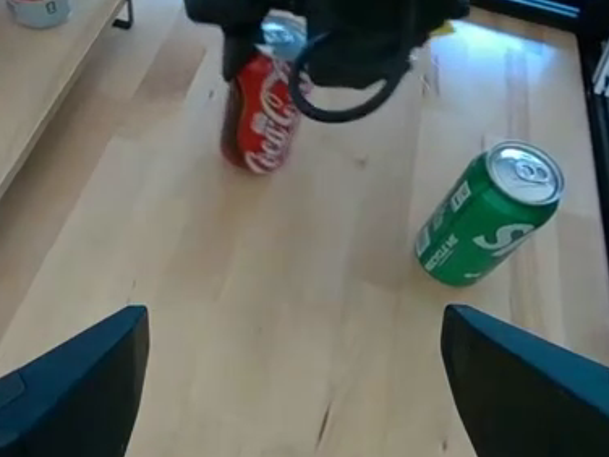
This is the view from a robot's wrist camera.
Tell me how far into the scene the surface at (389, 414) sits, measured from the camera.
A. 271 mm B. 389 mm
B.
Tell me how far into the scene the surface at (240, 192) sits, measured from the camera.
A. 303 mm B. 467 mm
B.
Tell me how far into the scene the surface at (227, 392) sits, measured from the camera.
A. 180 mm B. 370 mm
B.
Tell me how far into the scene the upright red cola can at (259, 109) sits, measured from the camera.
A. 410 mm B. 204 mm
A.
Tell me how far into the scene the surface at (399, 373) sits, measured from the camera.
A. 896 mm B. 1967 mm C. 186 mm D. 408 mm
D.
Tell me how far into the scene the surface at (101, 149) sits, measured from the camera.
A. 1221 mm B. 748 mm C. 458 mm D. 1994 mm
C.
